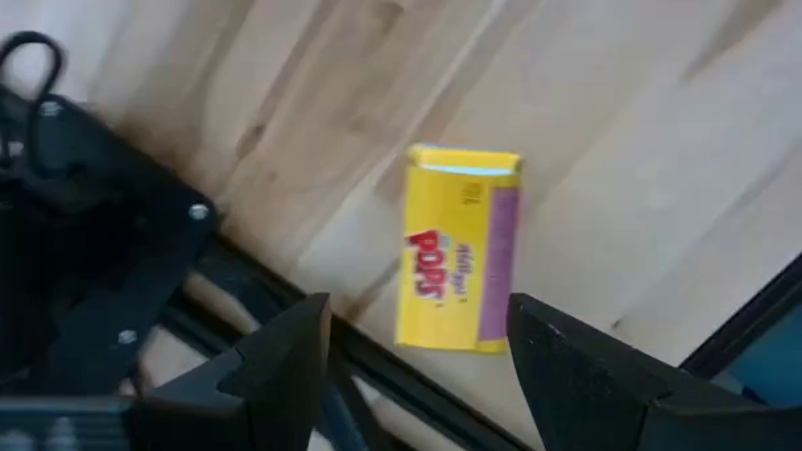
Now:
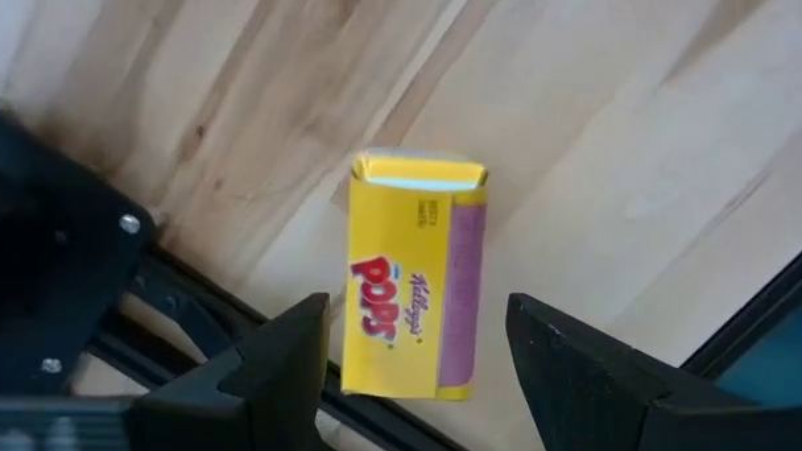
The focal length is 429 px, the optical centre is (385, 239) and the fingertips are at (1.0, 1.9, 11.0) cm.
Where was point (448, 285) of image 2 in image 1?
[488, 254]
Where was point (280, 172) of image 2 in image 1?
[328, 166]
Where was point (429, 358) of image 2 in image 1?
[471, 315]
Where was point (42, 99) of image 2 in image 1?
[123, 103]
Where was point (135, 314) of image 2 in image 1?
[201, 291]
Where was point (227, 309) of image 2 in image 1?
[280, 288]
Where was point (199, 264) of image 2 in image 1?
[255, 249]
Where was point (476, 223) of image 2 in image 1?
[513, 202]
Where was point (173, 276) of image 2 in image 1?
[234, 259]
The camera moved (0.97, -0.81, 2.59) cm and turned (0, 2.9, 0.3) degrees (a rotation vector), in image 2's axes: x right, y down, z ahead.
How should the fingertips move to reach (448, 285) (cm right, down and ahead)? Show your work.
In image 1: (488, 254)
Lens distortion: small
With the camera's turn undone = (488, 254) rotated by (0, -2.9, -0.3) degrees = (465, 253)
Shift in y = 253 - 285 = -32 px
Pixels from centre = 253 - 239 = 14 px
Depth = (focal length · move down - pixels from centre · move ahead) / shift = (429 · (-0.81) - 14 · 2.59) / (-32) = (-347.49 - 36.26) / (-32) = -383.75 / (-32) = 12.0 cm
Right of the camera = (x - centre x) · depth / focal length = (448 - 385) · 12.0 / 429 = 1.8 cm
Down from the camera = (y - centre y) · depth / focal length = (285 - 239) · 12.0 / 429 = 1.3 cm
From the fingertips = (right, down, depth) - fingertips = (1.8, 1.3, 12.0) - (1.0, 1.9, 11.0) = (0.8, -0.6, 1.0) cm
Between the fingers? maybe
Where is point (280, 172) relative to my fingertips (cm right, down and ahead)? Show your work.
In image 1: (328, 166)
Lens distortion: small
With the camera's turn undone = (328, 166) rotated by (0, -2.9, -0.3) degrees = (305, 166)
Shift in x = 305 - 280 = 25 px
Pixels from centre = 305 - 385 = -80 px
Depth = (focal length · move right - pixels from centre · move ahead) / shift = (429 · 0.97 - (-80) · 2.59) / 25 = (416.13 - (-207.2)) / 25 = 623.33 / 25 = 24.9 cm
Right of the camera = (x - centre x) · depth / focal length = (280 - 385) · 24.9 / 429 = -6.1 cm
Down from the camera = (y - centre y) · depth / focal length = (172 - 239) · 24.9 / 429 = -3.9 cm
From the fingertips = (right, down, depth) - fingertips = (-6.1, -3.9, 24.9) - (1.0, 1.9, 11.0) = (-7.1, -5.8, 13.9) cm
Between the fingers? no
